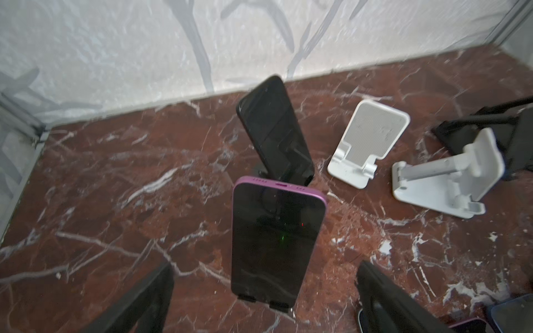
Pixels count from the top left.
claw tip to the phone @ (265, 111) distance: 15.5 centimeters.
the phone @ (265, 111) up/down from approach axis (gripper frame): 4.4 centimeters up.
